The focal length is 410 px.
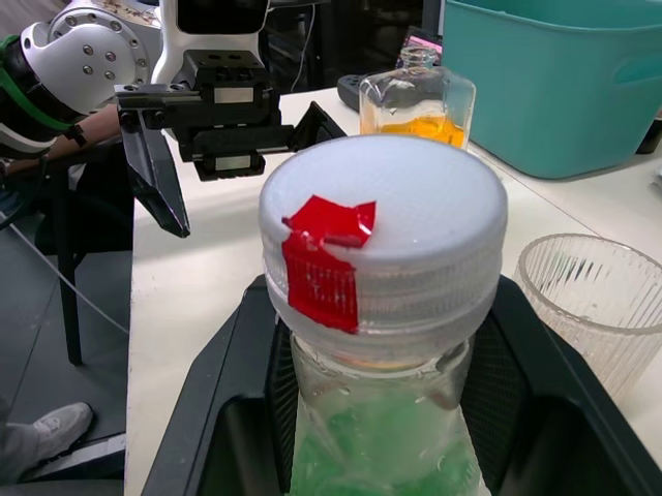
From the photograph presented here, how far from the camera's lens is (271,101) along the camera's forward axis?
0.202 meters

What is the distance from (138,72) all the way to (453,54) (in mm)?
381

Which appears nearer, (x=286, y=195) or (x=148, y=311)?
(x=286, y=195)

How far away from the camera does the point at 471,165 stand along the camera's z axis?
64 mm

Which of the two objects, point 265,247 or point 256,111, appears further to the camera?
point 256,111

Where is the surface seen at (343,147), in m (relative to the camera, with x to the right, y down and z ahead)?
(0.002, -0.017, 0.071)

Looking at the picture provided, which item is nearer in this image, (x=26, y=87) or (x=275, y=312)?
(x=275, y=312)

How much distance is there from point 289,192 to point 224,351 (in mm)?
27

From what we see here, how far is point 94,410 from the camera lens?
100.6 centimetres

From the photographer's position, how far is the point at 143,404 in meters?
0.242

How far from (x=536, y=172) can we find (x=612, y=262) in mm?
246

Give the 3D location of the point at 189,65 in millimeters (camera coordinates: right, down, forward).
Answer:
(-65, -83, 189)

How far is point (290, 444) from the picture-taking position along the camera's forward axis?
69mm

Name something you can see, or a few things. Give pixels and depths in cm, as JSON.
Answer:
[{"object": "white cap", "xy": [382, 221], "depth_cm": 5.6}]

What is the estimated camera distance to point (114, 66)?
24.2 cm

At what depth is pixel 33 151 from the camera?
276 millimetres

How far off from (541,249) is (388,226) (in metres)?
0.184

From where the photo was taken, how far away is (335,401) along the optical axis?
2.83 inches
